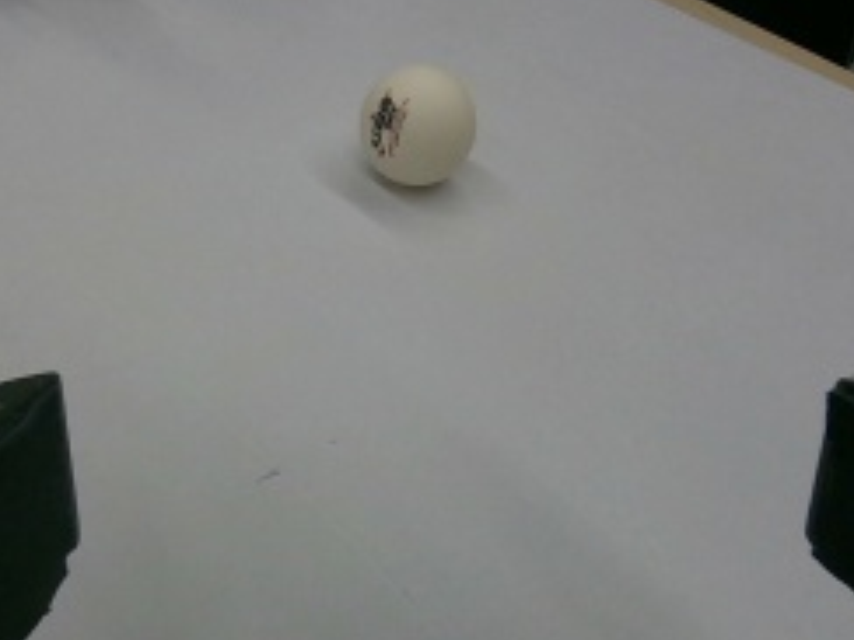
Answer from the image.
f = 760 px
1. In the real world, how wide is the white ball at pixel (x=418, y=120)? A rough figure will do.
0.04 metres.
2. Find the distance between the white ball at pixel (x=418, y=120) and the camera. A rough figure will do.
0.24 metres.
